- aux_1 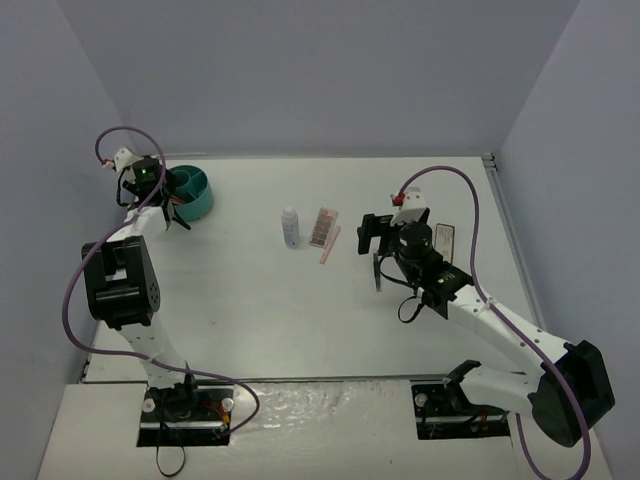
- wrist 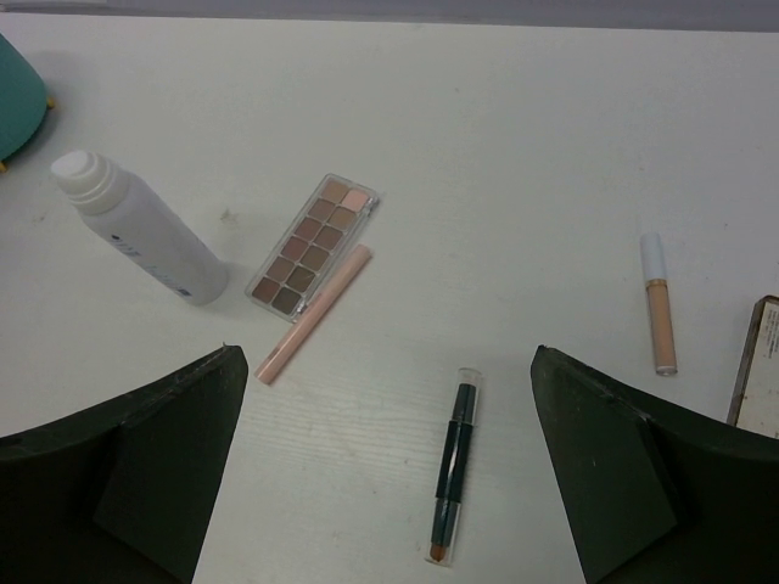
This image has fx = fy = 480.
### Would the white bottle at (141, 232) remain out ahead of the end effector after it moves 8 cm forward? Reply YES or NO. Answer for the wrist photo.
YES

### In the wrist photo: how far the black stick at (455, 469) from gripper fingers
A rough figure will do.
19 cm

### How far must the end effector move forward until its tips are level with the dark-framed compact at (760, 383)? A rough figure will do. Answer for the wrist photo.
7 cm

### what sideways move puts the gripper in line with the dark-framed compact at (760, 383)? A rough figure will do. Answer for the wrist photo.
24 cm to the right

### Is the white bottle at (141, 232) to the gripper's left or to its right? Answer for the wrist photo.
left

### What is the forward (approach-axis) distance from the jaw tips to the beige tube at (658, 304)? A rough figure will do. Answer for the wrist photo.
13 cm

